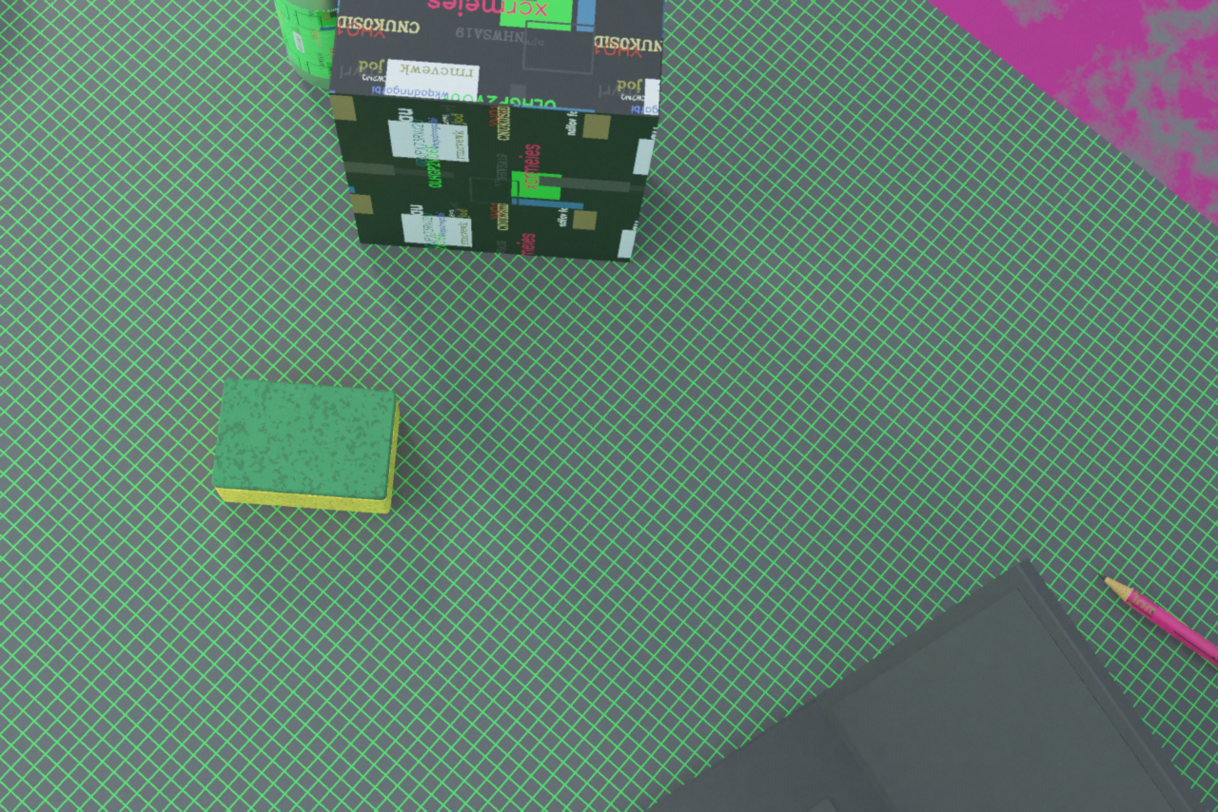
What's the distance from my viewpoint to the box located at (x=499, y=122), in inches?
34.2 inches or so.
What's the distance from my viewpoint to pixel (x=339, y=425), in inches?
The depth is 38.2 inches.
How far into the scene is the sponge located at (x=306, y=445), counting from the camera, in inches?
Around 38.0 inches.
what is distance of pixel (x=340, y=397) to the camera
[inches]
That's 38.3 inches.
